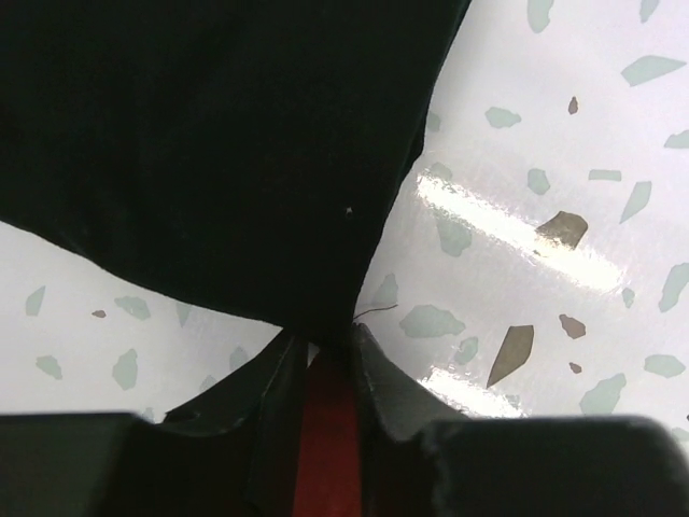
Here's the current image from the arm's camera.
Query: What's the z-distance of the point at (615, 325) from the camera?
Result: About 0.145 metres
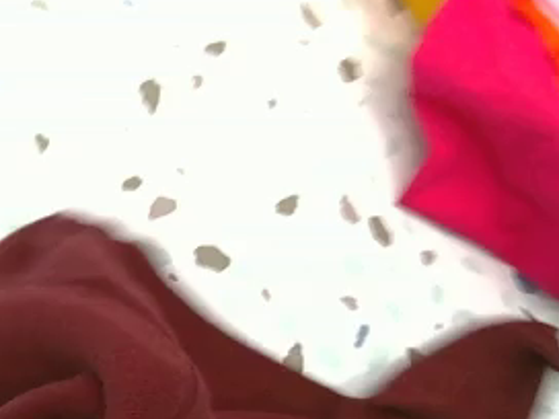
Query: What's the z-distance of the point at (79, 7) from the camera?
Result: About 0.464 metres
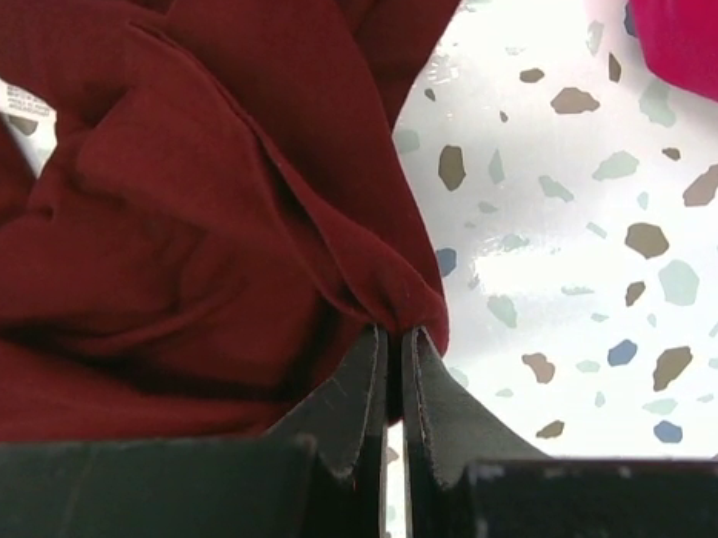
Query: What's the z-distance of the point at (49, 342) from the camera?
Result: About 0.283 metres
